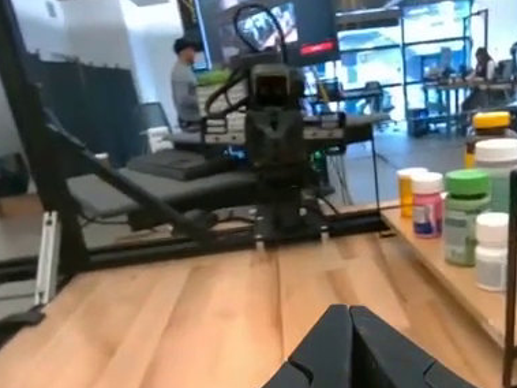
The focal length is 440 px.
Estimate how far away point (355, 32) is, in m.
4.635
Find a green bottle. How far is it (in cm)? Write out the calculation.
Location: (467, 202)
Opposite edges: (465, 265), (468, 170)
Size in the image = √((468 - 465)² + (265 - 170)²) = 95 px
True size ≈ 10.1 cm
Distance from the camera = focal length × true size / size in the image = 440 × 10.1 / 95 = 46.8 cm
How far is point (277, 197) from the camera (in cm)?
73.2
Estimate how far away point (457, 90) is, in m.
4.792
